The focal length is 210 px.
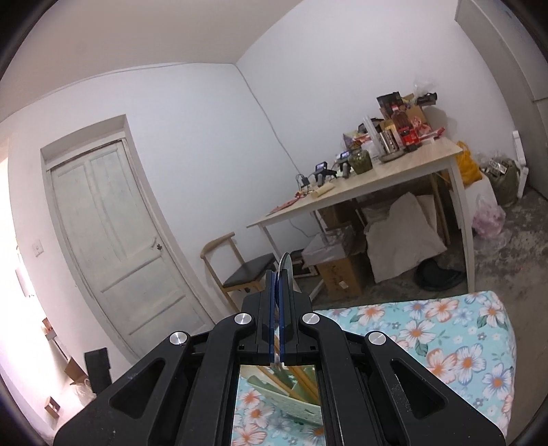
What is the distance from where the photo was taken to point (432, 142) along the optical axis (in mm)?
877

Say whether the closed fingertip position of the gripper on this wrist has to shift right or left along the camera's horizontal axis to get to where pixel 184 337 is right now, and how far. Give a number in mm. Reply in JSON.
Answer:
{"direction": "left", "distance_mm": 37}

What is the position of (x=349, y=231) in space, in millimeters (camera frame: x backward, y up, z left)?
(-1344, -37, -462)

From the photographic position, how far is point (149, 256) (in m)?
1.491

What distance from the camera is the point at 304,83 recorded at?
1.927 meters

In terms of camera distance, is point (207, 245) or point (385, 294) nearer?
point (385, 294)

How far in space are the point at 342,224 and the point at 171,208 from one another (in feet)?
4.240

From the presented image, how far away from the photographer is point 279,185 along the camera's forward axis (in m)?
2.313

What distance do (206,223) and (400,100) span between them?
6.010ft

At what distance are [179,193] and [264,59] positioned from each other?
1.986 meters

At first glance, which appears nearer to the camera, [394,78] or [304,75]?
[394,78]

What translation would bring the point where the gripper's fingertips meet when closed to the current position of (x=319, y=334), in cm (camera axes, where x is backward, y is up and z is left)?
(6.0, -0.3, -1.3)

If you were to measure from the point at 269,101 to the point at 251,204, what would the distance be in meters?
1.381

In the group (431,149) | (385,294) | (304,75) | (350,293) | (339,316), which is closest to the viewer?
(339,316)

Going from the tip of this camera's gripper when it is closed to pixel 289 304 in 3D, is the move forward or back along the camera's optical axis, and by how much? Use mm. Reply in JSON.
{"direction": "back", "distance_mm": 38}

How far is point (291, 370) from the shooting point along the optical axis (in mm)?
229

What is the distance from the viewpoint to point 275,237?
6.852 ft

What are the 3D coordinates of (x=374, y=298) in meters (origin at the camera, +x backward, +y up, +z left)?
(-1.151, -0.450, -0.584)

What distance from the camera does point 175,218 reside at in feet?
4.861

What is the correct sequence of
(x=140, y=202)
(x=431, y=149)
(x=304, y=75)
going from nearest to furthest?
(x=431, y=149) < (x=140, y=202) < (x=304, y=75)

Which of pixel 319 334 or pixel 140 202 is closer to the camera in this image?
pixel 319 334

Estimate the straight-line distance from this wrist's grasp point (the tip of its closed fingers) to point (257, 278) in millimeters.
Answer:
1246

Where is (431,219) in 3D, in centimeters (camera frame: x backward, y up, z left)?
(-110.6, 3.9, -97.7)

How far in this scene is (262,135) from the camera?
232.5cm

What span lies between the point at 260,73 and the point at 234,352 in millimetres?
2903

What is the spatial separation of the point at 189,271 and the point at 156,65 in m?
2.200

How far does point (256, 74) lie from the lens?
221.4 cm
